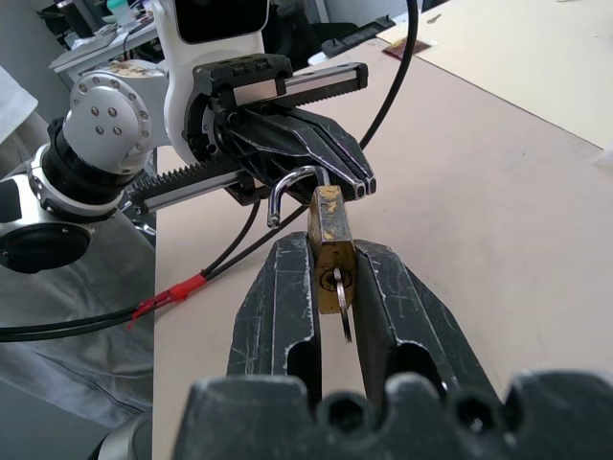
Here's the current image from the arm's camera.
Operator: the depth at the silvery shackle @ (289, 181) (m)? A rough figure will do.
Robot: ~0.13 meters
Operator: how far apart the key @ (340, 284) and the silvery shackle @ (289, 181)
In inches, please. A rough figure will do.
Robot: ~2 inches
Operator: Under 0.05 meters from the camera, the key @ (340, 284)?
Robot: no
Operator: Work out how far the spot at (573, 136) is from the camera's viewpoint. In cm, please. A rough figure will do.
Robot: ~31 centimeters
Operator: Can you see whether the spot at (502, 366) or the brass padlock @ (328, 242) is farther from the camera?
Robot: the spot at (502, 366)
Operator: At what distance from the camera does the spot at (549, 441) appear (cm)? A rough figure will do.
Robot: ~5 centimeters
